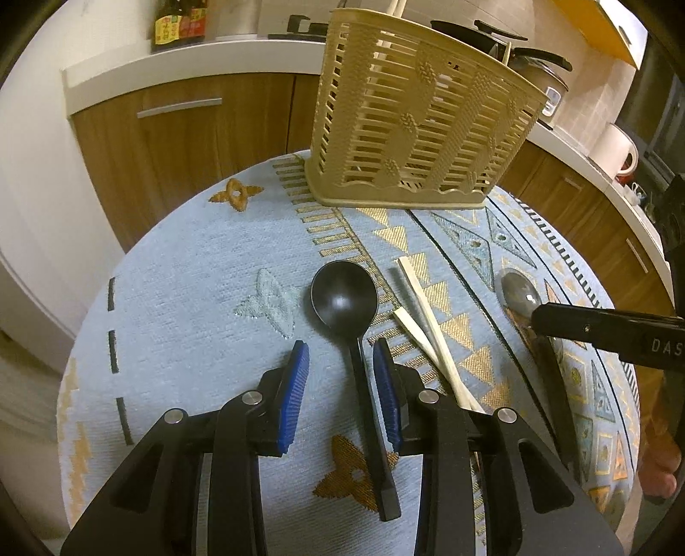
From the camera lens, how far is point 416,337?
0.15 metres

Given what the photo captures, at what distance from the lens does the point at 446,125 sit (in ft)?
0.50

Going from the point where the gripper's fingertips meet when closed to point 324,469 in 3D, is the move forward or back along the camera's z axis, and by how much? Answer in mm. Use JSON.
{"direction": "back", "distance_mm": 29}

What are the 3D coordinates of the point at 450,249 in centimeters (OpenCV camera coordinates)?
(8.7, -2.8, 19.9)

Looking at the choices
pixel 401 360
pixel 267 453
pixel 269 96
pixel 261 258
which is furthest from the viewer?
pixel 269 96

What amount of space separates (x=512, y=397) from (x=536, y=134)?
572mm

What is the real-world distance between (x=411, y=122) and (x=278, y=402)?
0.17 m

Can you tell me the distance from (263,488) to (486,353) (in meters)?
0.15

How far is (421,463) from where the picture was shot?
109 mm

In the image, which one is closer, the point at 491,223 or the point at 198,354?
the point at 198,354

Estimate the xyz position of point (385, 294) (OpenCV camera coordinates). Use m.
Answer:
(0.027, 0.006, 0.164)

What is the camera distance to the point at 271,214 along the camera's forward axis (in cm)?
18.4

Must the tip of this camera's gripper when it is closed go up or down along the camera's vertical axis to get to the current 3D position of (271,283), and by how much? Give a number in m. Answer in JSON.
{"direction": "up", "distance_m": 0.035}

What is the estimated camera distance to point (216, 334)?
12.9cm

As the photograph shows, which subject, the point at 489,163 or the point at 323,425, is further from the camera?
the point at 489,163

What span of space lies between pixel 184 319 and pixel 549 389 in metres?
0.26

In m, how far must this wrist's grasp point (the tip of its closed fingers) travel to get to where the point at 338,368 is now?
0.009

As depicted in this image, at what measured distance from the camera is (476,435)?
0.07 m

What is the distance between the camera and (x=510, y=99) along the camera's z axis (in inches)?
5.18

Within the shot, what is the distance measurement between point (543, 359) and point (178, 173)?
1.827 ft

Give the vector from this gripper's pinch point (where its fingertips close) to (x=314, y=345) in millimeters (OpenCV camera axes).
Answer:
(-15, -2, 7)

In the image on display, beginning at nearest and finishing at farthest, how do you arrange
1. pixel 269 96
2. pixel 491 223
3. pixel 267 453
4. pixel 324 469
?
pixel 267 453
pixel 324 469
pixel 491 223
pixel 269 96

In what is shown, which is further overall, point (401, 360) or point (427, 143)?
point (427, 143)

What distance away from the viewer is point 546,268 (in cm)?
22.2

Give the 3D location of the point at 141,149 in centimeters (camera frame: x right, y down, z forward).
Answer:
(-33.7, -22.8, 30.2)

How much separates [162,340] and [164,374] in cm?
2.0

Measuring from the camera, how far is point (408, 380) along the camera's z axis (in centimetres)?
9.1
